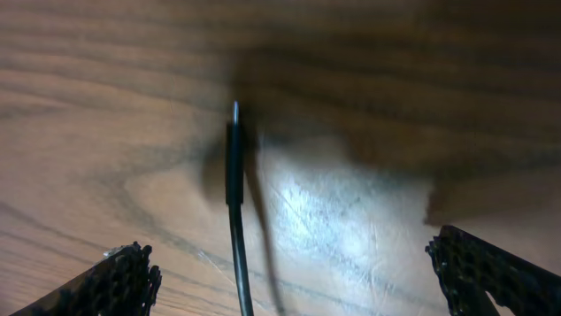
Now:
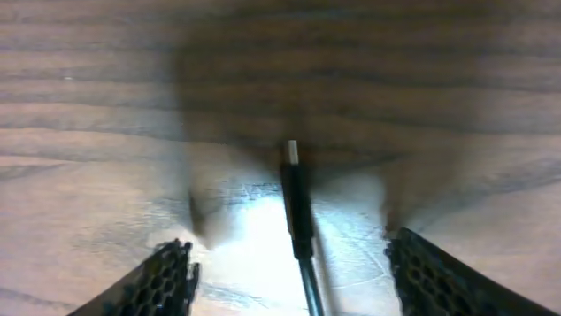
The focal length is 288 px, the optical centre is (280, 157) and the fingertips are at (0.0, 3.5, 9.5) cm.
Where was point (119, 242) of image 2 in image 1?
[103, 182]
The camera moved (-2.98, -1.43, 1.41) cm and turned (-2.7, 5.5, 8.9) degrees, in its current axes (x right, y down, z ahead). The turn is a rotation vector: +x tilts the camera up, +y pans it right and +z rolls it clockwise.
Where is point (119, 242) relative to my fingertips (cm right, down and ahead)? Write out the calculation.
Same point in image 1: (103, 182)
Lens distortion: small
With the camera's turn undone = (103, 182) rotated by (2.7, -5.5, -8.9) degrees = (69, 201)
Parallax in x = 69 - 119 = -50 px
Pixels from centre = 69 - 280 = -211 px
Depth = (focal length * move right - pixels from centre * move ahead) / parallax = (288 * (-2.98) - (-211) * 1.41) / (-50) = (-858.24 - (-297.51)) / (-50) = -560.73 / (-50) = 11.2 cm
Right of the camera ≈ -6.4 cm
Down from the camera ≈ 3.4 cm
From the fingertips = (right, down, depth) - fingertips = (-6.4, 3.4, 11.2) - (0.0, 3.5, 9.5) = (-6.4, -0.1, 1.7) cm
Between the fingers? no
